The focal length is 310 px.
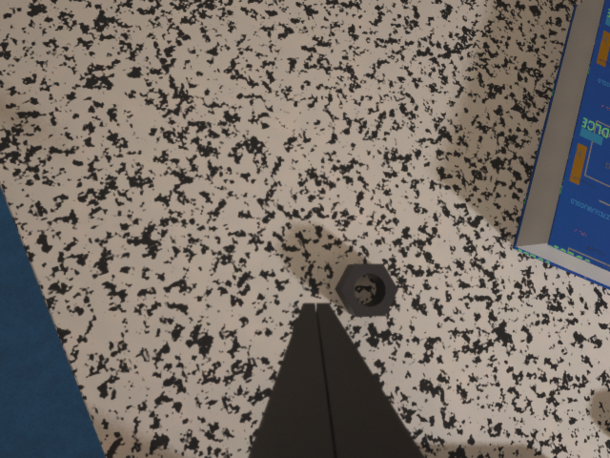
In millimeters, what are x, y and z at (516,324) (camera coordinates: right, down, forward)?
(150, 68, 224)

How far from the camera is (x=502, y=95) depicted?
9.85 inches

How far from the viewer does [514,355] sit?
221 mm

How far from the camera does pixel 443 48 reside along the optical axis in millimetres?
249

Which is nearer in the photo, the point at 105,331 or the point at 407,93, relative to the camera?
the point at 105,331

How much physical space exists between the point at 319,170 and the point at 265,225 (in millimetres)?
54

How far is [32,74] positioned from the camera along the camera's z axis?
201mm

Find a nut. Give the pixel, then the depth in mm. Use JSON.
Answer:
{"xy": [380, 295], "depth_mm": 203}

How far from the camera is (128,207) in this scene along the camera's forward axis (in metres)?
0.198

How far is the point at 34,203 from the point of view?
19.1cm

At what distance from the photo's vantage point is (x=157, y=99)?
0.691 feet

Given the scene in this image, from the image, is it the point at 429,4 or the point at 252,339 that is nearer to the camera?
the point at 252,339

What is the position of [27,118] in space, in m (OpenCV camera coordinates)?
(-0.174, -0.069, 0.197)

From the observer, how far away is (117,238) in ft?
0.639

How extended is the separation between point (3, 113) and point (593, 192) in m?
0.386

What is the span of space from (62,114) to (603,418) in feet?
1.385

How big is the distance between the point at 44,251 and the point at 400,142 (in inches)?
9.56

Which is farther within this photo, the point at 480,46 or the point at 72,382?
the point at 72,382
